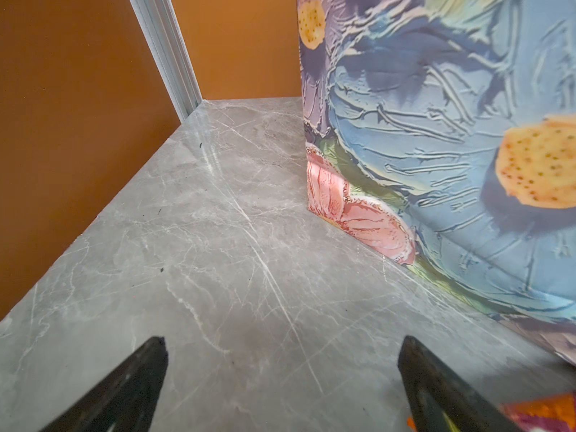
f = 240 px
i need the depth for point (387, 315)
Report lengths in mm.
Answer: 174 millimetres
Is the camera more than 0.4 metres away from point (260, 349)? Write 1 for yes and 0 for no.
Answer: 0
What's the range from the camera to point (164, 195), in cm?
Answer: 29.3 centimetres
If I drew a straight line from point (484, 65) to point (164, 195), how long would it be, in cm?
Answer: 30.4 centimetres
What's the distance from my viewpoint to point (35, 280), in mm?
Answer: 242 millimetres
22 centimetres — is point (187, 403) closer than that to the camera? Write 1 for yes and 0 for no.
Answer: 1
